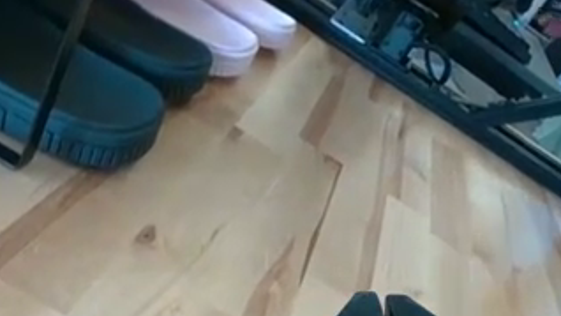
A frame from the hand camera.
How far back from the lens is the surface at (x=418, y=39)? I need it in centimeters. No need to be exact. 71 cm, roughly.
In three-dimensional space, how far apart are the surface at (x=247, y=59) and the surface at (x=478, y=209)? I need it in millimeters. Around 258 mm, point to point.
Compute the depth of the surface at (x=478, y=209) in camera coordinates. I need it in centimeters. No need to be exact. Estimated at 54 cm.
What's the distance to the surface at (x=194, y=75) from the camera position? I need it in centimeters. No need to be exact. It's 40 cm away.
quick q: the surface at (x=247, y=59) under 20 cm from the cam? nope
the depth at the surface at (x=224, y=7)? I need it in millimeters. It's 534 mm away.
